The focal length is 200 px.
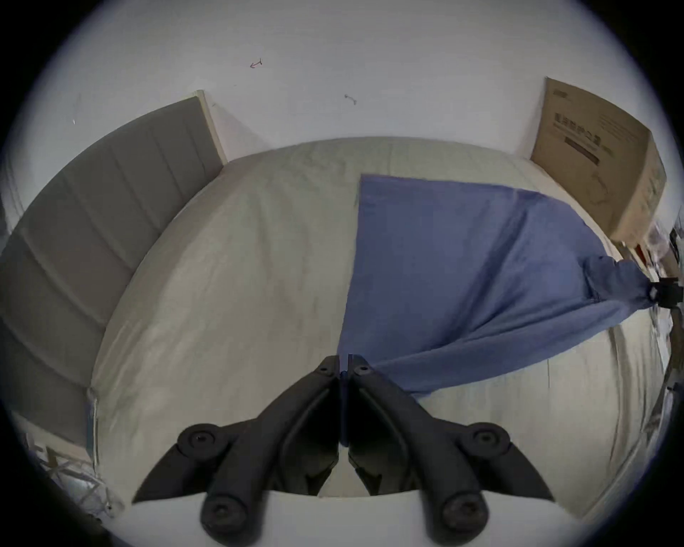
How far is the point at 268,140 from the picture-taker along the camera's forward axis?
703mm

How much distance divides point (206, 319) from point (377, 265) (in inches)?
9.75

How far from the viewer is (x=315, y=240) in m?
0.30

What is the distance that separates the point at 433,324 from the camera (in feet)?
0.65

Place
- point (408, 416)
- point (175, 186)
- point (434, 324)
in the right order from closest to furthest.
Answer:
point (408, 416), point (434, 324), point (175, 186)

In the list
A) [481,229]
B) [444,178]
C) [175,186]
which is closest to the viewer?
[481,229]

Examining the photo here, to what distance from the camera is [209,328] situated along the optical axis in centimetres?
22.6

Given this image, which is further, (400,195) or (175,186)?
(175,186)

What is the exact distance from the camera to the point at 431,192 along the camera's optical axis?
1.175 ft

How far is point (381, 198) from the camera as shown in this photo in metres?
0.36

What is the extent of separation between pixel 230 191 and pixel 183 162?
0.855ft

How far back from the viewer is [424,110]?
0.58 meters

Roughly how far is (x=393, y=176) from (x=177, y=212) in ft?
2.11

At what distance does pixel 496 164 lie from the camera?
495 mm

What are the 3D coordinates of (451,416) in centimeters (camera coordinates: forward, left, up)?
(14.3, -10.4, -13.4)

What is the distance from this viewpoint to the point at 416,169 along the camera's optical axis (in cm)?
44.8

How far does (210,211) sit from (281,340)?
42.2 centimetres

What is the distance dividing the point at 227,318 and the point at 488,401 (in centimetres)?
32.0

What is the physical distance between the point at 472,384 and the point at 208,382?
0.29m

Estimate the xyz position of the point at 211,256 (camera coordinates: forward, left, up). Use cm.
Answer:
(31.6, 23.6, 3.3)

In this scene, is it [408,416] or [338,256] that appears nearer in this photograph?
[408,416]

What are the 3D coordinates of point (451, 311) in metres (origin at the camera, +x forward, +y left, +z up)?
(0.203, -0.122, -0.041)

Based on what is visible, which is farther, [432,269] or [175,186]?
[175,186]
